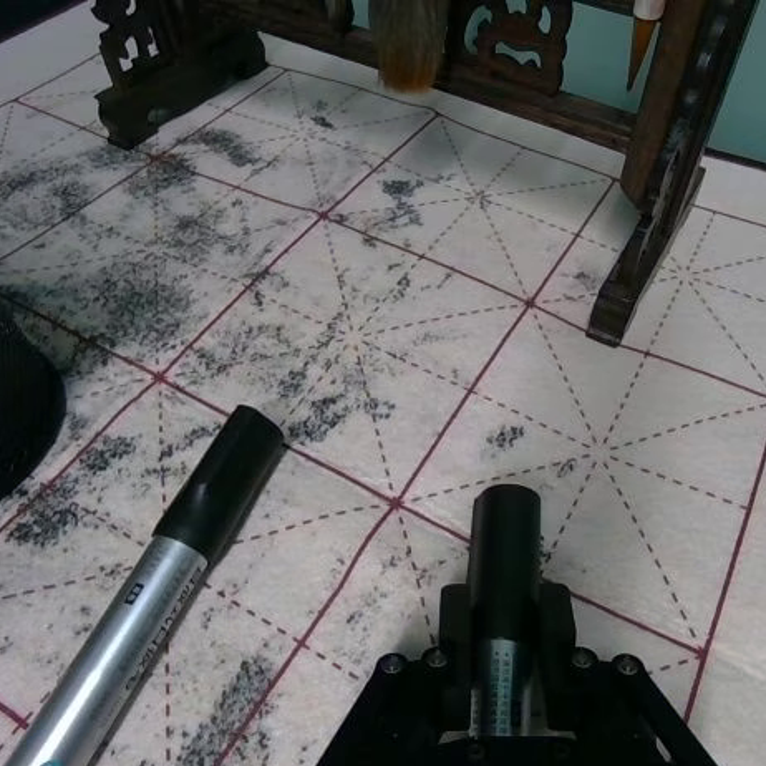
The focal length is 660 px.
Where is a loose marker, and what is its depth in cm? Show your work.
Pixel: (163, 589)
Edge pixels: (115, 599), (169, 633)
Span in the image = sqrt((169 - 115)^2 + (633 - 599)^2) = 64 px
True span: about 1.7 cm
Distance from the camera = focal length * true span / span in the image = 660 * 1.7 / 64 = 17.5 cm
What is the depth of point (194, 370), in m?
0.233
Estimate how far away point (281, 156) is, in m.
0.310
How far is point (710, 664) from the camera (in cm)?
17.8
